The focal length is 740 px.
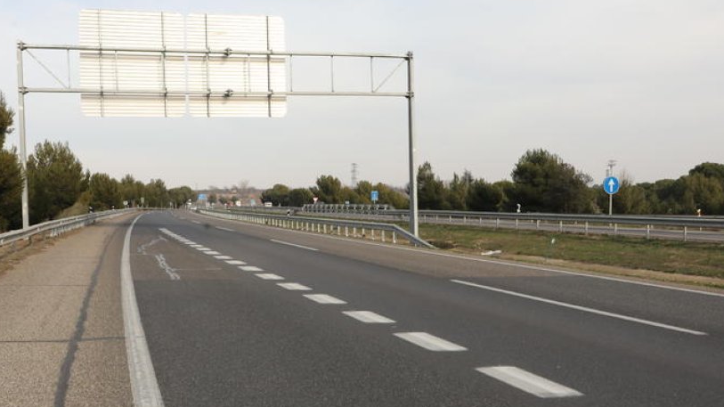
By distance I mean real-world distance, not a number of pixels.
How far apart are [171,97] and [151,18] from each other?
284 centimetres

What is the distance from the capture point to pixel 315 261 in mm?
20352

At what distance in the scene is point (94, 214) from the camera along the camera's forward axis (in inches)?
2362

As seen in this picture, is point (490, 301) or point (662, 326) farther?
point (490, 301)

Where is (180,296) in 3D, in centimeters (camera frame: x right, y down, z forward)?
(-311, 158, 1260)

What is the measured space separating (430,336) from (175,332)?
306 centimetres

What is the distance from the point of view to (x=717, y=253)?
78.7 feet

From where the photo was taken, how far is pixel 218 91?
1035 inches

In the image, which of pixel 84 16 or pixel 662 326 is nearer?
pixel 662 326

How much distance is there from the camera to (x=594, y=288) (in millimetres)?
13623

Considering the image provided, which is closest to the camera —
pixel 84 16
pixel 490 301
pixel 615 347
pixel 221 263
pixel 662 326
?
pixel 615 347

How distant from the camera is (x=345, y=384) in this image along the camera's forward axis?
20.6 ft

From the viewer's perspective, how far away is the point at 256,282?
48.4 ft

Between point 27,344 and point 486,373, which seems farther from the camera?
point 27,344

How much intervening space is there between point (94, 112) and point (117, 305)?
15.8 m

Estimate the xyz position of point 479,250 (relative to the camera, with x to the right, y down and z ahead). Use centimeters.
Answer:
(412, 165, 2609)

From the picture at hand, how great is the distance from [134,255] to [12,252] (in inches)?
151

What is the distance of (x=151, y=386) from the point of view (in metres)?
6.17

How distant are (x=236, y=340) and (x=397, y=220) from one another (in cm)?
4584

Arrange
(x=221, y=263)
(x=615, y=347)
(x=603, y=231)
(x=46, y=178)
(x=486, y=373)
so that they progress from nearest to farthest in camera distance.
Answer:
(x=486, y=373)
(x=615, y=347)
(x=221, y=263)
(x=603, y=231)
(x=46, y=178)

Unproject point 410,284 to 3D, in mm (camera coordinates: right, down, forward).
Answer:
(925, 1564, 14370)

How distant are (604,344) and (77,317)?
690 centimetres

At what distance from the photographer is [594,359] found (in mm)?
7262
